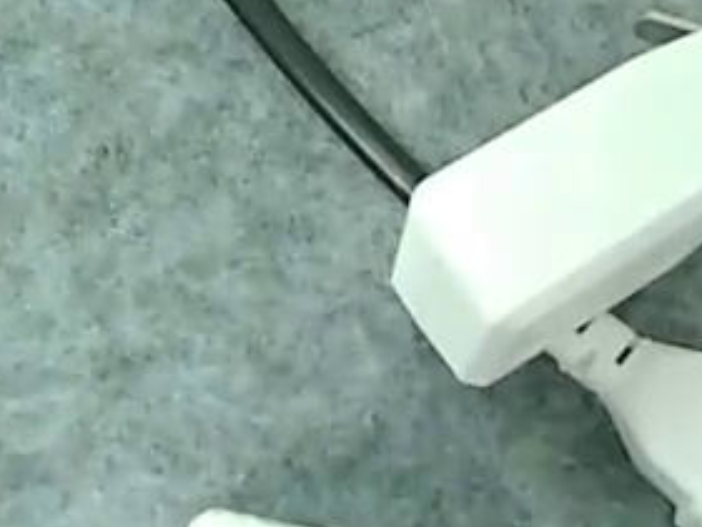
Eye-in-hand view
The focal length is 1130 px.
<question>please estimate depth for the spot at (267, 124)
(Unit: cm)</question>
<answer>approx. 16.9 cm</answer>
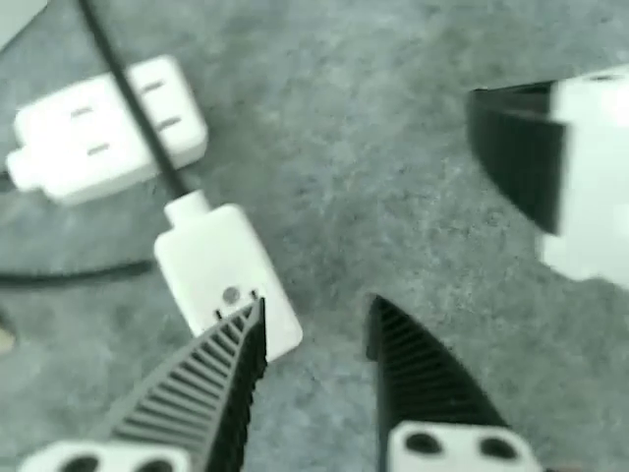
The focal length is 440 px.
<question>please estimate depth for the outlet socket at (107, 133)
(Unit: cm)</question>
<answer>approx. 13.6 cm</answer>
